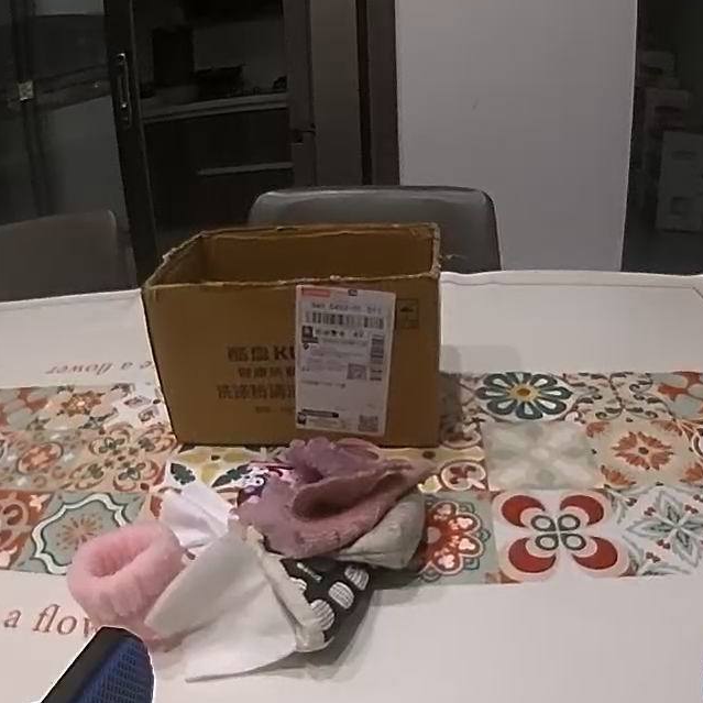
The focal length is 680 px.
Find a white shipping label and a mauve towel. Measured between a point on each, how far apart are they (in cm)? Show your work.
White shipping label: pixel (341, 327), depth ≈ 49.4 cm
Mauve towel: pixel (341, 486), depth ≈ 41.3 cm
Offset across the image ≈ 11.1 cm
Depth offset = 49.4 - 41.3 = 8.1 cm
Distance = √(offset across the image² + depth offset²) = √(11.1² + 8.1²) = 13.7 cm
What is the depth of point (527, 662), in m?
0.372
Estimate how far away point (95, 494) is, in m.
0.507
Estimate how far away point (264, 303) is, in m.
0.484
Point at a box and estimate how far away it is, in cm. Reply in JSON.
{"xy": [226, 303], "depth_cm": 48.5}
